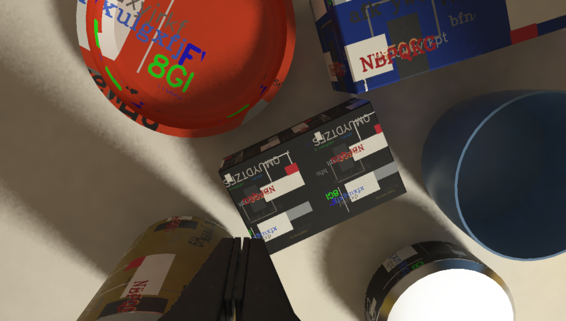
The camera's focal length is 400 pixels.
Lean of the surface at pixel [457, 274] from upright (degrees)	90
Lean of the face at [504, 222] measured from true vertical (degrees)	9
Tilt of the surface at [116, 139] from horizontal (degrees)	0
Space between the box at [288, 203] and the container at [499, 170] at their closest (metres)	0.018
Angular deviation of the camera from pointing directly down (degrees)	12
